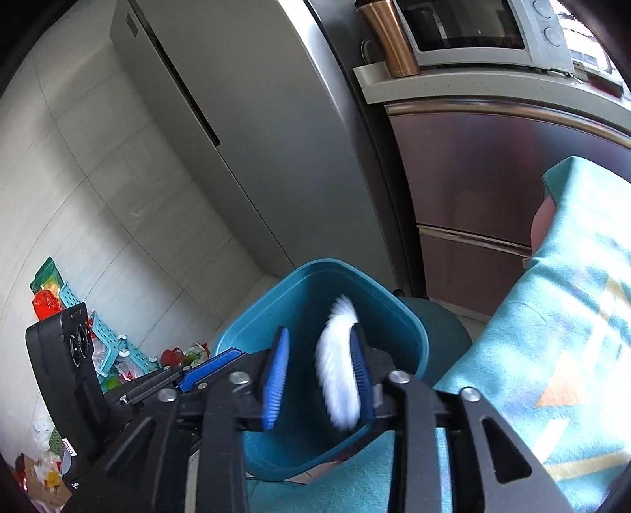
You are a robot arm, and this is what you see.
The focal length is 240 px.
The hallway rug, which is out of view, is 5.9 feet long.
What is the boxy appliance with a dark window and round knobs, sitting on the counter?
It is a microwave oven.
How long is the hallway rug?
5.9 feet
Tell me how far into the scene the point at 118,356 sits, measured from the camera. Don't use digits.
Thirty inches.
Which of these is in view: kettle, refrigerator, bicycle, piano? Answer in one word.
Refrigerator
What's the depth to the spot at pixel 482,214? Don't use digits.
Seventeen inches.
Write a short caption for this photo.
A gripper holds a fluffy white object over an open blue bin in a kitchen.
Estimate the camera's range to the spot at pixel 199,130. Don't use digits.
Twenty-six inches.
